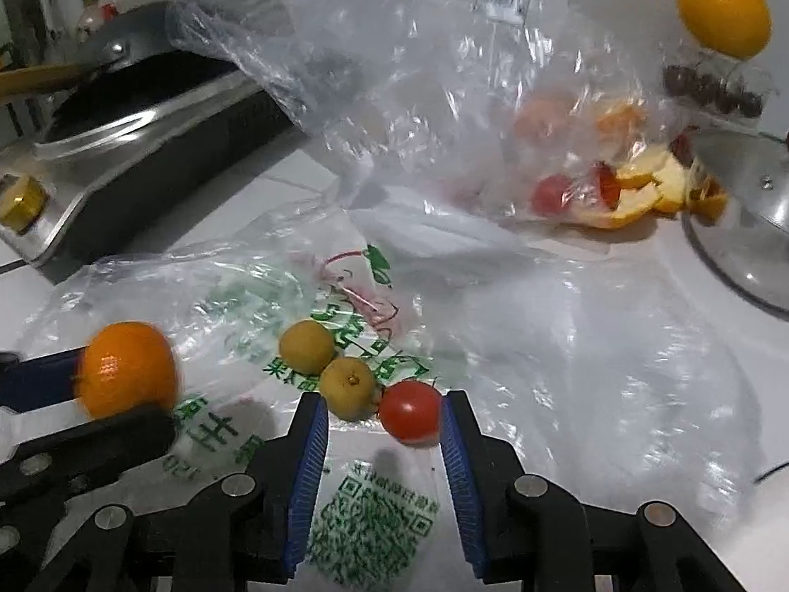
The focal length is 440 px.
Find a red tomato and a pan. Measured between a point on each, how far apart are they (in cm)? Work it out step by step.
Red tomato: pixel (409, 412), depth: about 16.6 cm
Pan: pixel (133, 85), depth: about 33.2 cm
Difference across the image: about 34.6 cm
Depth difference = 33.2 - 16.6 = 16.6 cm
Straight-line distance = sqrt(difference across the image^2 + depth difference^2) = sqrt(34.6^2 + 16.6^2) = 38.4 cm
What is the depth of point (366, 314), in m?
0.22
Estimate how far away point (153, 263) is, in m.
0.23
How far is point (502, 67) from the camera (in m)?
0.23
